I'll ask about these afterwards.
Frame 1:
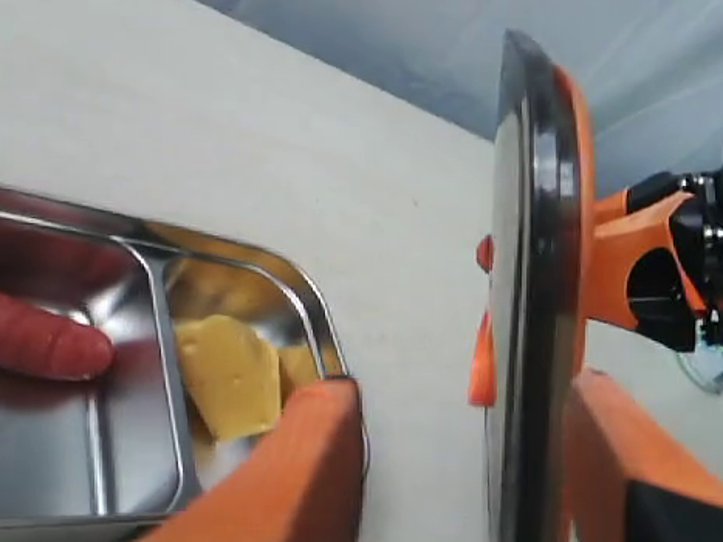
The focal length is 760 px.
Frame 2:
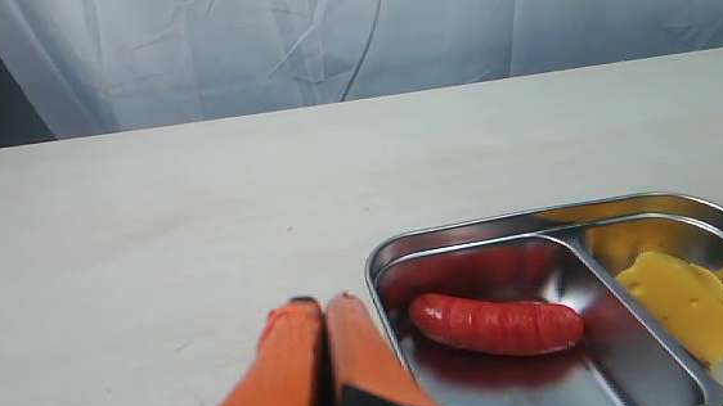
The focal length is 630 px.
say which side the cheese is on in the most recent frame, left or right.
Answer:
right
